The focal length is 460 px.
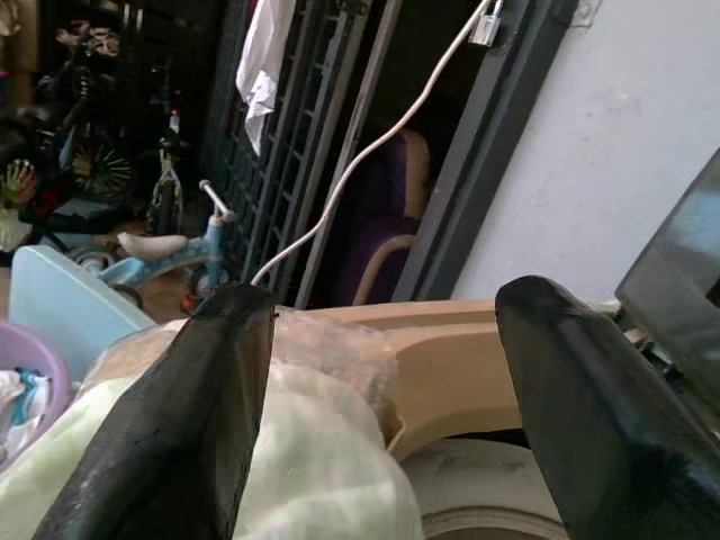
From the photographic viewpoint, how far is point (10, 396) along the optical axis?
513mm

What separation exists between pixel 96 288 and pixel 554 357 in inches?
25.95

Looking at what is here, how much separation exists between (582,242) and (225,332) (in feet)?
2.057

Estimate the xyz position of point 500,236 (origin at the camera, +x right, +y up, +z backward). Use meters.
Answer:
(0.225, 0.047, -0.730)

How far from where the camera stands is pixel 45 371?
56.1 centimetres

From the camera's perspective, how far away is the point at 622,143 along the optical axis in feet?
1.894

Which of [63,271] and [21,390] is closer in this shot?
[21,390]

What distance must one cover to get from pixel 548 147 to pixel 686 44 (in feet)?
0.634

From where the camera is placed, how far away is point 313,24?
1396mm

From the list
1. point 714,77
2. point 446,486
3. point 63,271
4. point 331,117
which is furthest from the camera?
point 331,117

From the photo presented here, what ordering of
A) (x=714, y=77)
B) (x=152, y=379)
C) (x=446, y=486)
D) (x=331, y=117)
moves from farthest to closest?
(x=331, y=117)
(x=714, y=77)
(x=446, y=486)
(x=152, y=379)

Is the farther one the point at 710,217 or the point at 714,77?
the point at 714,77

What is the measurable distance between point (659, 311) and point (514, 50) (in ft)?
1.542

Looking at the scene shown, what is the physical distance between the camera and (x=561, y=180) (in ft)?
2.116

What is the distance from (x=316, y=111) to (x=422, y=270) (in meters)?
0.823

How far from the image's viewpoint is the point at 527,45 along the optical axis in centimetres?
65.7

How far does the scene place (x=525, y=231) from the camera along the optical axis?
0.688 metres

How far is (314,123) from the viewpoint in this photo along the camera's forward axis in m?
1.427

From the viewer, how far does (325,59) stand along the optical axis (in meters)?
1.430

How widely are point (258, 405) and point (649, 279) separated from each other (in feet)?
1.235

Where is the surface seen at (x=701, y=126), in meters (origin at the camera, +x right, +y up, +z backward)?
(0.380, 0.156, -0.504)

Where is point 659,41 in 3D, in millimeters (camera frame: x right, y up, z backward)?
(366, 275, -552)

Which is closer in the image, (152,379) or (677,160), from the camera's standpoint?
(152,379)
